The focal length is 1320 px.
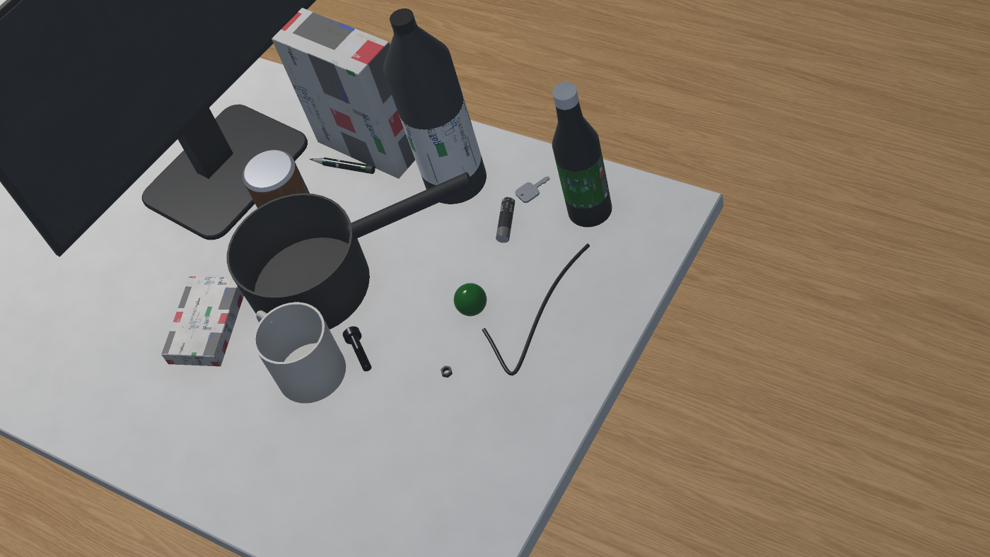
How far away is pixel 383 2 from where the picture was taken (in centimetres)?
306.7

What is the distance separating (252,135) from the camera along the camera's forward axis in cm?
197.1

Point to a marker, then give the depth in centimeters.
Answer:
(345,165), 189.7 centimeters

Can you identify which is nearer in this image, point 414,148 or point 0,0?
point 414,148

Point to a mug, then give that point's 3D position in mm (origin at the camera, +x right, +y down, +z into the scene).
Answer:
(293,341), at (-263, 82, 1716)

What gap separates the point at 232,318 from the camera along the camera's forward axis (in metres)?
1.771

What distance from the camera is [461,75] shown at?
2.876 m

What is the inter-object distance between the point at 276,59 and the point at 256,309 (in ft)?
4.647

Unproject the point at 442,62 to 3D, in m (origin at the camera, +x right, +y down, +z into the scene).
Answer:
(-0.066, -0.270, 1.649)

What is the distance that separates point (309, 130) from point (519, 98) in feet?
2.989

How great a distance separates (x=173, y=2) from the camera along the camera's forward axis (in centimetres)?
173.2

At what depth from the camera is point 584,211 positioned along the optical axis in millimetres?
1734

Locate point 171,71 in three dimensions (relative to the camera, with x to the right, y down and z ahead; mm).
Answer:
(-436, -279, 1778)

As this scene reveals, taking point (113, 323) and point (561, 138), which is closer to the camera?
point (561, 138)

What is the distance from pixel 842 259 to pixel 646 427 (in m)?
0.490

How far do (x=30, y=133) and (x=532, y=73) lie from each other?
4.592ft

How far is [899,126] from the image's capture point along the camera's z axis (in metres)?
2.563

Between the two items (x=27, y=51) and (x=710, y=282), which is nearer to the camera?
(x=27, y=51)

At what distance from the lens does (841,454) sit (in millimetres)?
2185
